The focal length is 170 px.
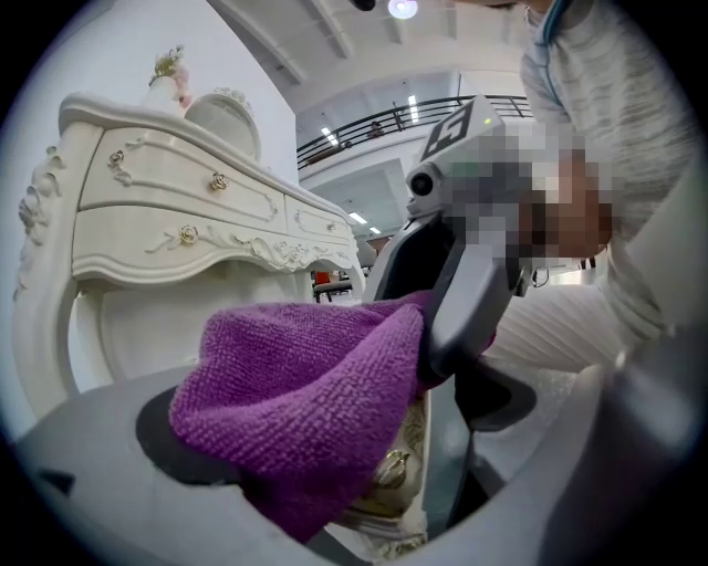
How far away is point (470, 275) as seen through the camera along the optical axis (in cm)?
7.3

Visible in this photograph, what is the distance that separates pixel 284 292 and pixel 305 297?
127 mm

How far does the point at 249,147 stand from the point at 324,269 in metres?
0.85

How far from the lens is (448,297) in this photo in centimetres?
7.5

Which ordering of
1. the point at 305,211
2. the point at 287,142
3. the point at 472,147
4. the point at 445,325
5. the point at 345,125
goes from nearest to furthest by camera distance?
the point at 445,325, the point at 472,147, the point at 305,211, the point at 287,142, the point at 345,125

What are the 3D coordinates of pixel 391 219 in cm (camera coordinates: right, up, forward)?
(108.4, 181.6, 470.4)

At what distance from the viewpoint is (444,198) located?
0.394 ft

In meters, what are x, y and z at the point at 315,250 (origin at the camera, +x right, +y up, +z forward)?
(-0.120, 0.095, 0.509)

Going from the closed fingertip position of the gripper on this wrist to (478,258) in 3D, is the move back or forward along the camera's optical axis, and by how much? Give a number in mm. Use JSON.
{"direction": "back", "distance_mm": 34}

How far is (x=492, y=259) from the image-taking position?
0.226ft

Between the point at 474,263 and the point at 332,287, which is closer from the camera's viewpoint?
the point at 474,263

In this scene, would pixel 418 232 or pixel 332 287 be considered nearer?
pixel 418 232

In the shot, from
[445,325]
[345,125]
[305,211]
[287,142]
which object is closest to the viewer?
[445,325]

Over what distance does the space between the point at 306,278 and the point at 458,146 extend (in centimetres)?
93.9

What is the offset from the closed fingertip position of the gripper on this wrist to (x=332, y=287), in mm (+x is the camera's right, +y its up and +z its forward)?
(-150, 7, 968)

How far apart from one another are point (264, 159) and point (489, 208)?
44.53 inches

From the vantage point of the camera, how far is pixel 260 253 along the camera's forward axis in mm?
314

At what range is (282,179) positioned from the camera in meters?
0.38

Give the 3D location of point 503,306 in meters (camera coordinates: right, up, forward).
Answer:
(0.080, -0.014, 0.071)

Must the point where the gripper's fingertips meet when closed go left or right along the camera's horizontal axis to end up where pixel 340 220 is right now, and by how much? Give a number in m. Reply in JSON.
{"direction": "left", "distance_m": 0.066}

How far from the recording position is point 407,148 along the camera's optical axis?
239.1 centimetres

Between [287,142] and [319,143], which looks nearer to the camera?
[287,142]

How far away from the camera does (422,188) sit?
12.7 centimetres

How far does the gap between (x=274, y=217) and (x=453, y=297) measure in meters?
0.41

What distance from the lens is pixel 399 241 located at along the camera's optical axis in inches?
5.17

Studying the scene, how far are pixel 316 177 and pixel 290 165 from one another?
8.002 ft

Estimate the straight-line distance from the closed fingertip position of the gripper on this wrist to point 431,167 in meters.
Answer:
0.16
